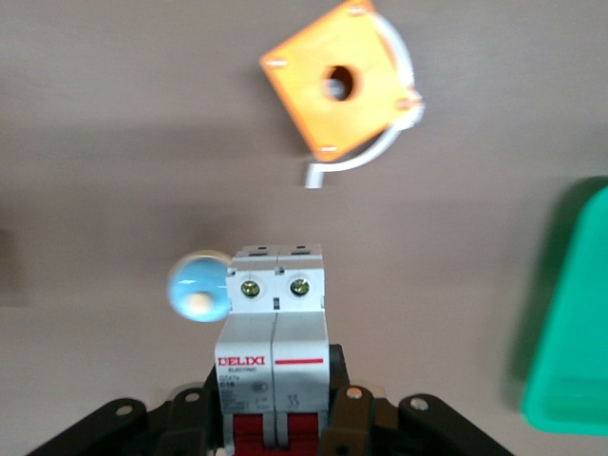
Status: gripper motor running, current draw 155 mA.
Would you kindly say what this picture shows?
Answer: It shows a black gripper holding a white circuit breaker above a greyish surface, with blue, orange and green objects nearby.
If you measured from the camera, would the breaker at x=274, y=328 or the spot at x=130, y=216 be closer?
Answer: the breaker at x=274, y=328
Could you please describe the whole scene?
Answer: A black gripper at the bottom of the view is holding a white two-pole circuit breaker with red parts over a plain greyish surface. Beyond it are a small round blue object and an orange square piece with a hole in its middle and a curved white part beside it. Part of a green tray-like object is visible at the right edge.
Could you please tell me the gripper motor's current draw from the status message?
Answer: The gripper motor's current draw is 155 mA.
